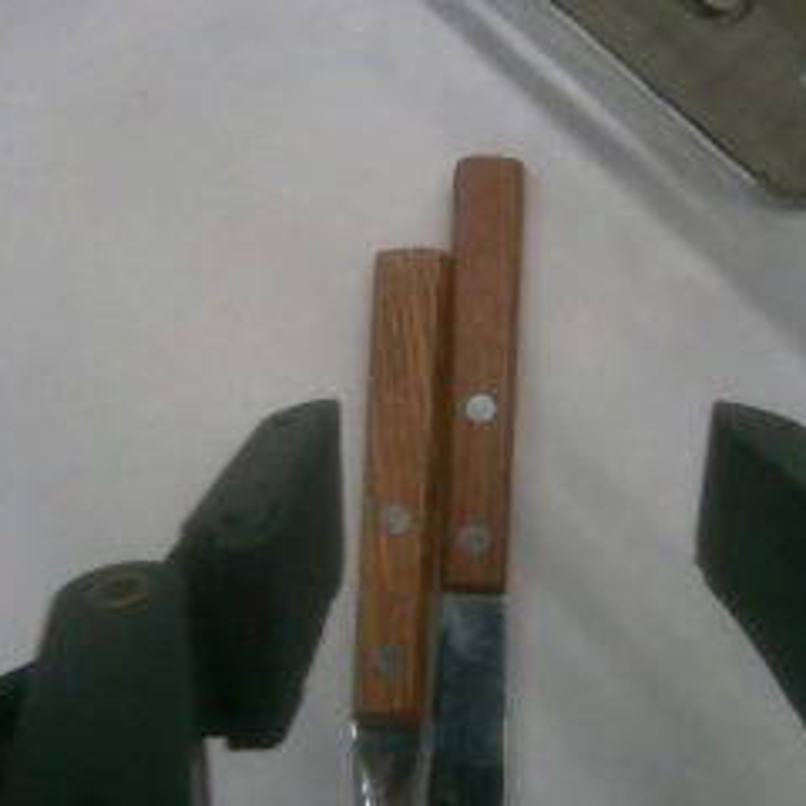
Query: Is the riveted brown wooden handle at 404,461 more than 30 millimeters in width?
Result: no
Query: longest dimension the riveted brown wooden handle at 404,461
I need it in millimetres.
Result: 96 millimeters
Query: camera to the riveted brown wooden handle at 404,461 distance pls
I need it in millimetres.
Result: 146 millimeters
